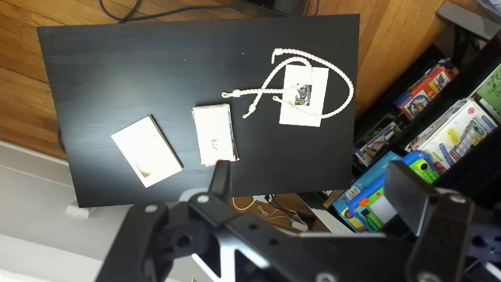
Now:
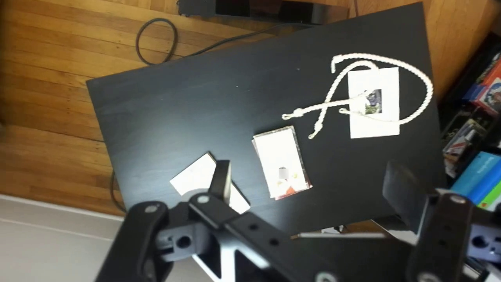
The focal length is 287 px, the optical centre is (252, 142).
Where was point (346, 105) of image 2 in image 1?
[280, 94]
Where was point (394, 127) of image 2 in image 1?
[316, 120]
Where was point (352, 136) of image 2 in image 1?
[280, 122]
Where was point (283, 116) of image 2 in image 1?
[223, 94]
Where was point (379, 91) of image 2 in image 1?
[309, 86]
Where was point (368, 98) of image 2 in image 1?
[299, 91]
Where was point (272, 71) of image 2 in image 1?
[218, 51]
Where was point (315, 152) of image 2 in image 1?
[246, 131]
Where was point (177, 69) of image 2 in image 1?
[129, 33]
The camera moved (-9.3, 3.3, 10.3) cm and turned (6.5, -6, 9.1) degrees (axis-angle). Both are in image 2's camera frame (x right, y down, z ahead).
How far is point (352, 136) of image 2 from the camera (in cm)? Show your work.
In image 1: (280, 122)
Lens distortion: small
With the camera's turn undone = (280, 122) rotated by (-6.5, 6, -9.1) degrees = (310, 148)
Disparity in x = 310 - 352 = -42 px
Pixels from centre = 310 - 252 = 58 px
Depth = (focal length * move right - pixels from centre * move ahead) / disparity = (287 * (-9.3) - 58 * 10.3) / (-42) = (-2669.1 - 597.4) / (-42) = -3266.5 / (-42) = 77.8 cm
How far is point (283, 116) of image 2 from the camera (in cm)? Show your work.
In image 1: (223, 94)
Lens distortion: small
With the camera's turn undone = (223, 94) rotated by (-6.5, 6, -9.1) degrees = (249, 130)
Disparity in x = 249 - 283 = -34 px
Pixels from centre = 249 - 252 = -3 px
Depth = (focal length * move right - pixels from centre * move ahead) / disparity = (287 * (-9.3) - (-3) * 10.3) / (-34) = (-2669.1 - (-30.9)) / (-34) = -2638.2 / (-34) = 77.6 cm
